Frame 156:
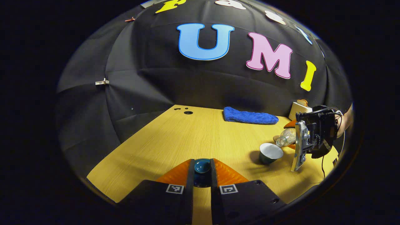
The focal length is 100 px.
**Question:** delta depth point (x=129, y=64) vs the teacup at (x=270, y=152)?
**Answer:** about 234 mm

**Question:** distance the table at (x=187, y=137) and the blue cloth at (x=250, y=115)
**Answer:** about 438 mm

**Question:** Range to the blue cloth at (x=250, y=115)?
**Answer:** about 576 mm

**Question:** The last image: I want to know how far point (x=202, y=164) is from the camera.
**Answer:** about 122 mm

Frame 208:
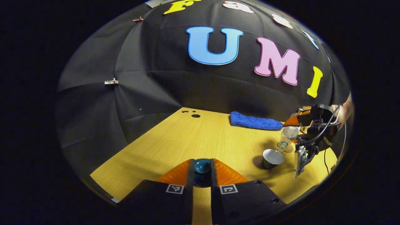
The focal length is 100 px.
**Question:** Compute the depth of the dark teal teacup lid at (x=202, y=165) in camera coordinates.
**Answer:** about 120 mm

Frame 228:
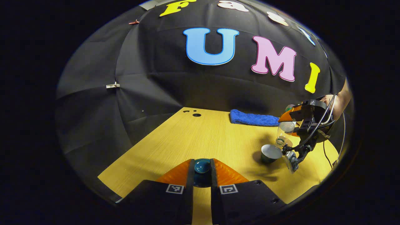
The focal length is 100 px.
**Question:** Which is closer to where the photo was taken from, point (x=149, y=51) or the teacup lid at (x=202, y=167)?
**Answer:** the teacup lid at (x=202, y=167)

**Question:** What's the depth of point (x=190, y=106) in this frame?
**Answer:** about 733 mm

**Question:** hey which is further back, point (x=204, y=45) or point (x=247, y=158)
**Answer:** point (x=204, y=45)

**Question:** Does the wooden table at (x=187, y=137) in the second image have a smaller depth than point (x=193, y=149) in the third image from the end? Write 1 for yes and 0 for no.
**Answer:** 0

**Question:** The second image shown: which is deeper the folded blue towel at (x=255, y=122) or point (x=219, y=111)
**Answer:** point (x=219, y=111)

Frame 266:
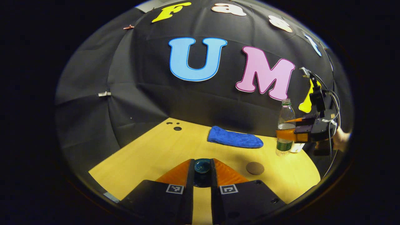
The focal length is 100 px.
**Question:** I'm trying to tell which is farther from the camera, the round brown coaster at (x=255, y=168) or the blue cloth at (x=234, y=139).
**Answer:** the blue cloth

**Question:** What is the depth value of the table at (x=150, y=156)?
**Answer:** about 358 mm

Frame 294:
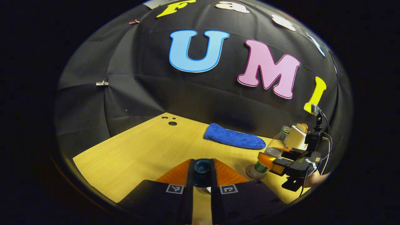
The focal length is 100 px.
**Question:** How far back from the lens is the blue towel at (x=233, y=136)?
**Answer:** about 525 mm

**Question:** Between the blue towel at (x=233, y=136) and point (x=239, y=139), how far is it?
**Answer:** about 36 mm

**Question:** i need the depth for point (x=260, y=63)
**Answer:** about 381 mm

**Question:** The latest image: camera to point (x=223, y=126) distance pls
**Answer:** about 618 mm

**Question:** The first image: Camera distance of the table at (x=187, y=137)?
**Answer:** about 347 mm

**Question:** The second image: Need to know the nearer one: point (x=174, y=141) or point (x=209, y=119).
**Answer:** point (x=174, y=141)

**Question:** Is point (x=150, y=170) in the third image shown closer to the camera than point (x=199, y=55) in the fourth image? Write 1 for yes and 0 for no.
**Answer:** 1

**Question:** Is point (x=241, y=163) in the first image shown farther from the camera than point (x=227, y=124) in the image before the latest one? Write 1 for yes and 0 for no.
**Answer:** 0

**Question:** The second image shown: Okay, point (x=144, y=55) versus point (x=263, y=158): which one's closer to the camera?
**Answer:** point (x=263, y=158)

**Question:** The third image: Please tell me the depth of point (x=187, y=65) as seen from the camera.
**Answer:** about 546 mm

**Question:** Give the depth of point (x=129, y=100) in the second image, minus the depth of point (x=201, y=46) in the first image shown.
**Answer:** 102 mm

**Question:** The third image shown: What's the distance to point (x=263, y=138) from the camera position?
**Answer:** about 382 mm

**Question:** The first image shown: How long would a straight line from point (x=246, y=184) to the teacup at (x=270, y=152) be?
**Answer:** about 241 mm

